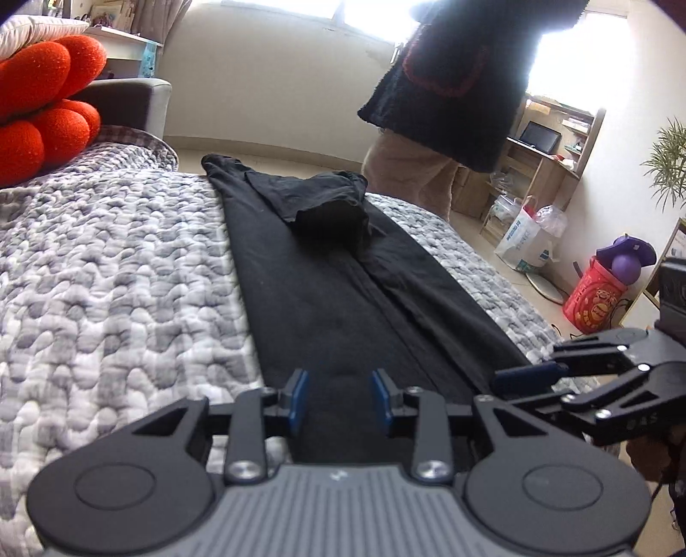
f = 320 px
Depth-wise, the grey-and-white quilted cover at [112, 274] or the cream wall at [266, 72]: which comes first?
grey-and-white quilted cover
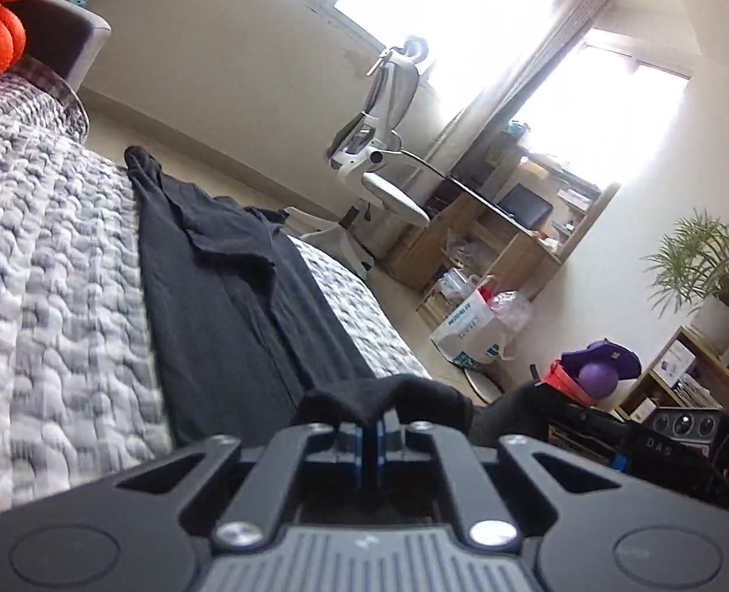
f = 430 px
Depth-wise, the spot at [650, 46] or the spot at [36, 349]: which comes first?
spot at [36, 349]
